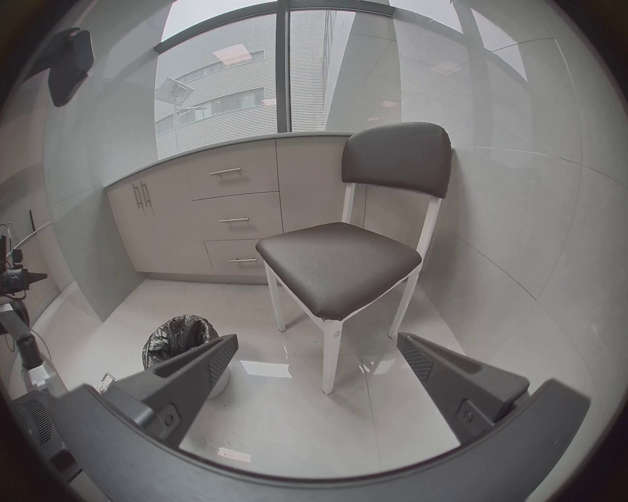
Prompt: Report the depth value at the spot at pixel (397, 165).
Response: Around 429 mm

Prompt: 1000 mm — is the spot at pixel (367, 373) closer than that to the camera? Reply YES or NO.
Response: YES

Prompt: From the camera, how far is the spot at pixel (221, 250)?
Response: Around 844 mm

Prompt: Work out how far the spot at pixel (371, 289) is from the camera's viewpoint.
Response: Around 309 mm

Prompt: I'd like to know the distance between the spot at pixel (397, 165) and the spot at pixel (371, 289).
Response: Around 370 mm

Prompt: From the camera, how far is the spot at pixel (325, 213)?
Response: Around 750 mm

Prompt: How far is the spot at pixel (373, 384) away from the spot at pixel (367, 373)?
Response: Around 49 mm

